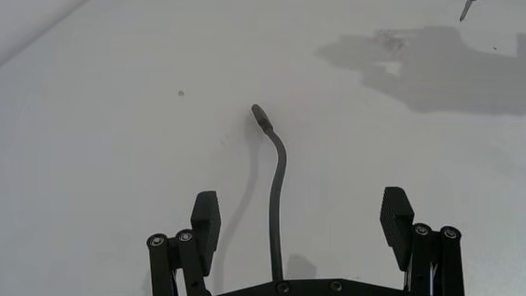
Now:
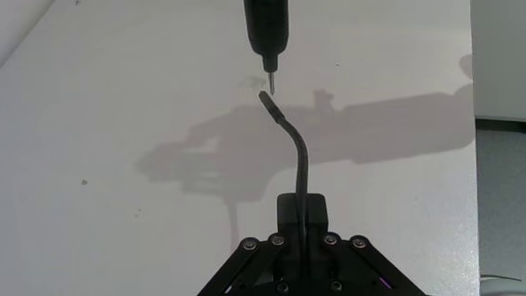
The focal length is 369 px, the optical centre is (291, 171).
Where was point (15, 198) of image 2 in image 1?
[154, 110]
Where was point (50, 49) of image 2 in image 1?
out of view
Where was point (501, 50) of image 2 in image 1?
out of view
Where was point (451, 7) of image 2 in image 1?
out of view
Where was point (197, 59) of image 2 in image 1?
[350, 17]
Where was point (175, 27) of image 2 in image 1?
out of view
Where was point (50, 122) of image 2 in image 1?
[200, 50]
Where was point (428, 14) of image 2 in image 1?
out of view
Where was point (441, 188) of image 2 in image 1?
out of view
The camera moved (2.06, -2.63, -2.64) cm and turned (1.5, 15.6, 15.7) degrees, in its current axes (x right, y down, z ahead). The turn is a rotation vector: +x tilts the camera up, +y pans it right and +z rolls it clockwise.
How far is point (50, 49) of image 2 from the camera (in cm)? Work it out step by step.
Same point in image 1: out of view, so can't triangulate
Depth by eye ≈ 48.2 cm
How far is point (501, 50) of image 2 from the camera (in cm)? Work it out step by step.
Same point in image 1: out of view, so can't triangulate
Depth by eye ≈ 111.3 cm
